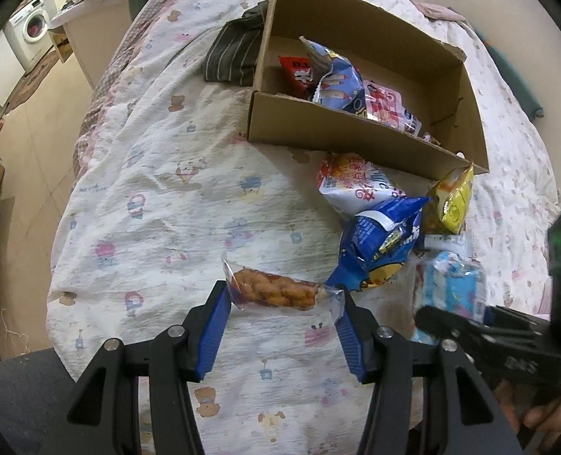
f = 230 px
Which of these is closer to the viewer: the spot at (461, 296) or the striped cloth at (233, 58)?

the spot at (461, 296)

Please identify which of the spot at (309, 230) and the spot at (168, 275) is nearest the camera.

the spot at (168, 275)

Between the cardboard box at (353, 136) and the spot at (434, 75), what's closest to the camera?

the cardboard box at (353, 136)

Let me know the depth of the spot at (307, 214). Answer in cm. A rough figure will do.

21 cm

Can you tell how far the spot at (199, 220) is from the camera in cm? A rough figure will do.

19 cm

